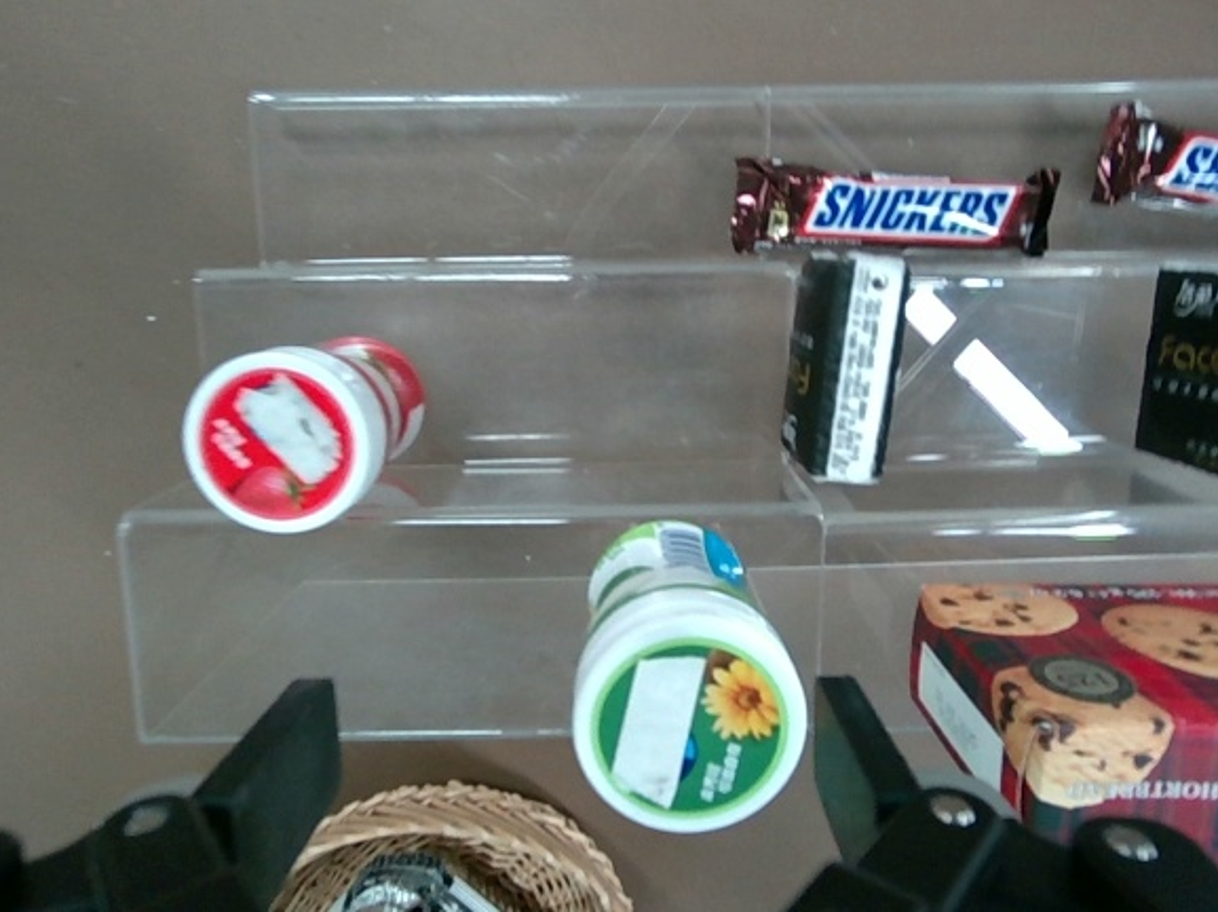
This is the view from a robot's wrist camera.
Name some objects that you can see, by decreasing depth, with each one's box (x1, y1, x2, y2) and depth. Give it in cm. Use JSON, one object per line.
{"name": "wicker basket", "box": [272, 781, 633, 912], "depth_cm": 39.0}
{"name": "Snickers bar", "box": [730, 158, 1060, 255], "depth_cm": 35.6}
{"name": "small black box", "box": [781, 253, 910, 483], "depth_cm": 26.4}

